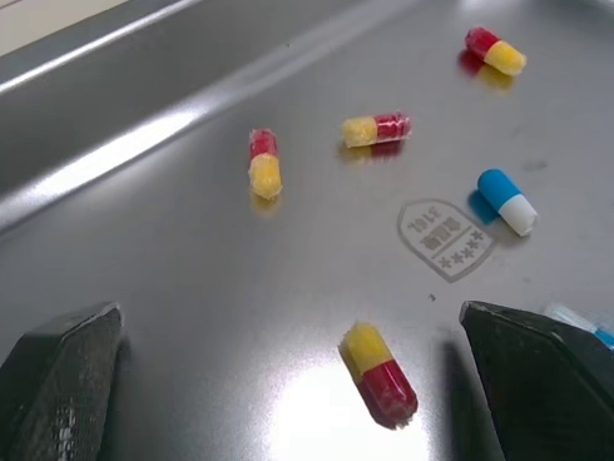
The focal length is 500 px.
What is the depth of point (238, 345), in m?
0.105
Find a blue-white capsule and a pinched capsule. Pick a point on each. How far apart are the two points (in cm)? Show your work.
Blue-white capsule: pixel (503, 194), depth ≈ 12.1 cm
Pinched capsule: pixel (364, 132), depth ≈ 13.3 cm
Difference in the image plane ≈ 3.7 cm
Depth difference = 13.3 - 12.1 = 1.2 cm
Distance = √(difference in the image plane² + depth difference²) = √(3.7² + 1.2²) = 3.9 cm
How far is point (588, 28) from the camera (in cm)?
16.7
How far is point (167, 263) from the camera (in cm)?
11.5
